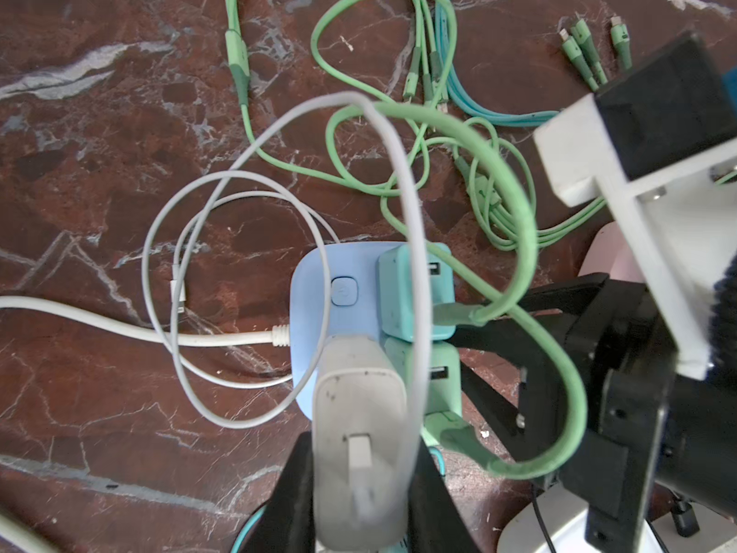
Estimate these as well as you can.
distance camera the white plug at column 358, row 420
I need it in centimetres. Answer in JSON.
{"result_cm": 7.7}
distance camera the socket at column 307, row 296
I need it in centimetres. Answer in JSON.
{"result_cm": 17.2}
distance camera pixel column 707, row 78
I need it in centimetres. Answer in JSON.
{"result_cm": 8.4}
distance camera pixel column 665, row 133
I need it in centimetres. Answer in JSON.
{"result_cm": 9.1}
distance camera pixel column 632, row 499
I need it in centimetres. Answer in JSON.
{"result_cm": 9.2}
